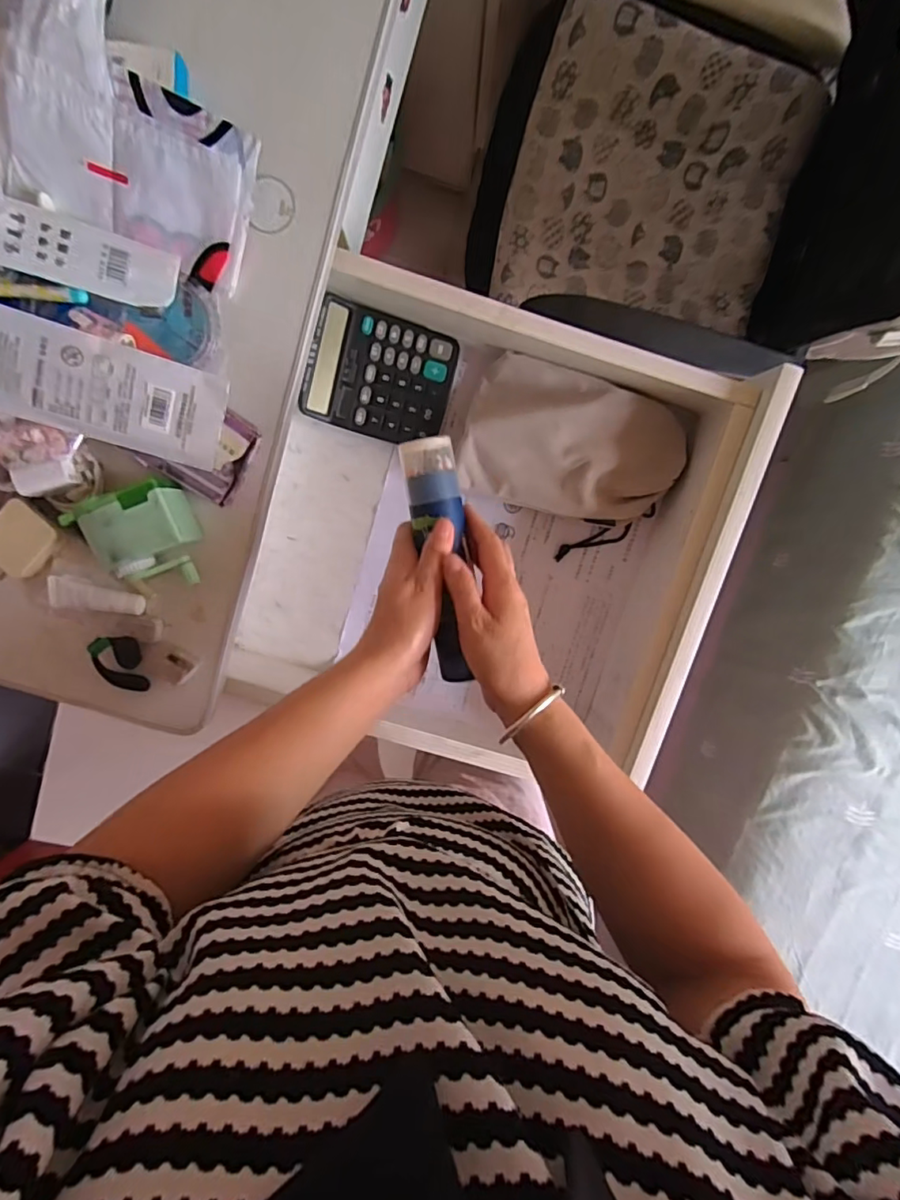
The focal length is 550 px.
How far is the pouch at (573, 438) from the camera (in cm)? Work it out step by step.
Opposite edges: (467, 412), (680, 477)
Real size ~ 23.3 cm
Apparent size = sqrt((680 - 467)**2 + (477 - 412)**2) = 223 px
Depth = focal length * real size / apparent size = 550 * 23.3 / 223 = 57.5 cm
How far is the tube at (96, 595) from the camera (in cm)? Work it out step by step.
Opposite edges: (47, 590), (145, 599)
Real size ~ 8.3 cm
Apparent size = sqrt((145 - 47)**2 + (599 - 590)**2) = 98 px
Depth = focal length * real size / apparent size = 550 * 8.3 / 98 = 46.6 cm
